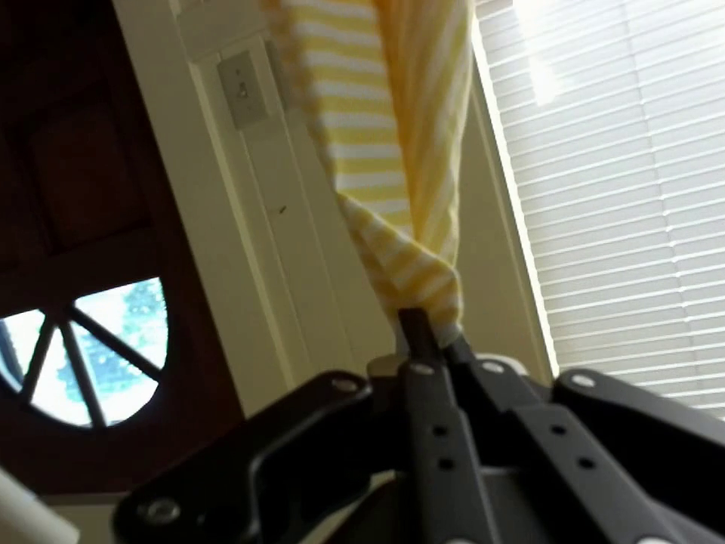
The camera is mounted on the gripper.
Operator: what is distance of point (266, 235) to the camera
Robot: 0.908 metres
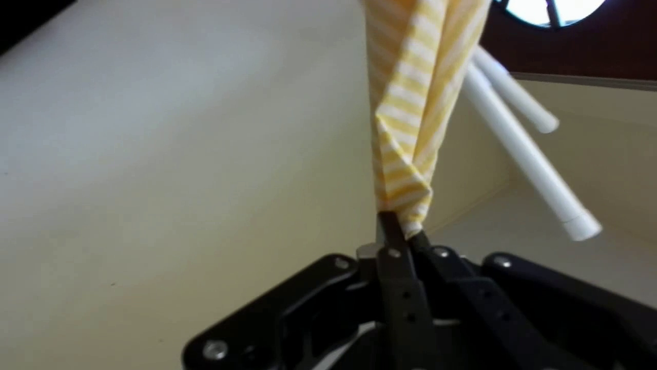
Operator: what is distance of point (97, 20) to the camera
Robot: 1.285 metres
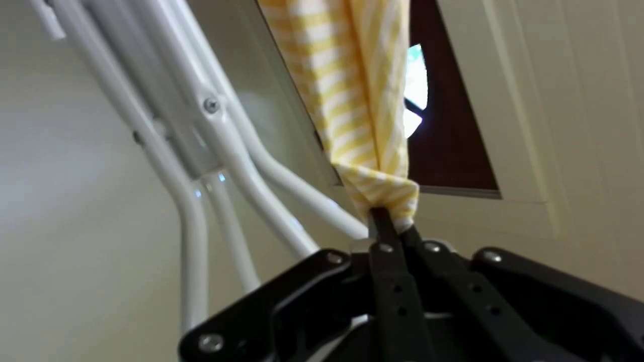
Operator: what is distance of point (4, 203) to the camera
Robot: 1.225 metres
